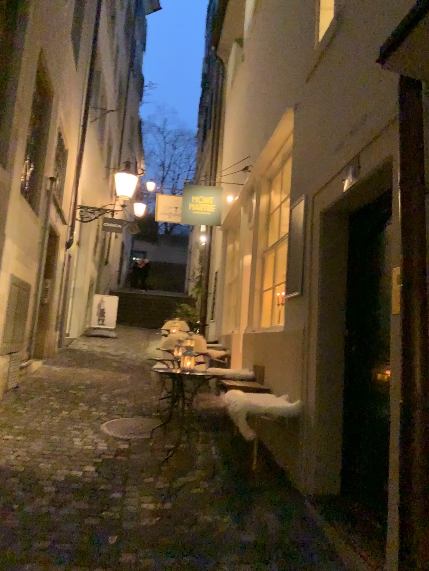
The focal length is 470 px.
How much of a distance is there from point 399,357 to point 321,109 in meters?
2.05

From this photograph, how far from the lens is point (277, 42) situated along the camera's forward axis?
4.62 m

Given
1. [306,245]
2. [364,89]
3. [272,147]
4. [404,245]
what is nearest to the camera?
[404,245]

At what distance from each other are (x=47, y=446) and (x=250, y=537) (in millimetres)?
1958

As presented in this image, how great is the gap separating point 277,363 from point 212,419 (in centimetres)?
123

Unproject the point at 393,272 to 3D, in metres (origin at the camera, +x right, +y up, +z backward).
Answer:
(0.76, 0.03, -2.02)

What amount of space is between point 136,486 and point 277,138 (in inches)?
126

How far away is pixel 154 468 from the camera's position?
3633 mm

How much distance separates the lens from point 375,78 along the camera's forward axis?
246 cm

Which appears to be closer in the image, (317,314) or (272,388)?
(317,314)

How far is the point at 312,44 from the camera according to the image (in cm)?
362

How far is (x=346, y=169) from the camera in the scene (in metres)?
2.75

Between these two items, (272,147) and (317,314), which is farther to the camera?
(272,147)

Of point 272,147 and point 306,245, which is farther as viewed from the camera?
point 272,147

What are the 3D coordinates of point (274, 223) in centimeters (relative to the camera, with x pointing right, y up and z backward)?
(55, 51, -429)

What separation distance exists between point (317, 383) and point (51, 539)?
181 cm

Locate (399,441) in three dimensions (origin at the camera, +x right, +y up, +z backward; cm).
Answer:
(73, -64, -185)

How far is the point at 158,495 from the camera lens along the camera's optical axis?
3.16m

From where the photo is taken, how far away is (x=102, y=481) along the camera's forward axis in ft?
10.8

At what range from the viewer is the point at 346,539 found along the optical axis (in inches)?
98.0

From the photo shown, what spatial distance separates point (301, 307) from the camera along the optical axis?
342cm

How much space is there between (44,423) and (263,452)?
6.77 feet

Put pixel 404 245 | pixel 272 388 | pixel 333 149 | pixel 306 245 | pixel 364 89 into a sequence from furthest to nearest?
pixel 272 388 > pixel 306 245 > pixel 333 149 > pixel 364 89 > pixel 404 245
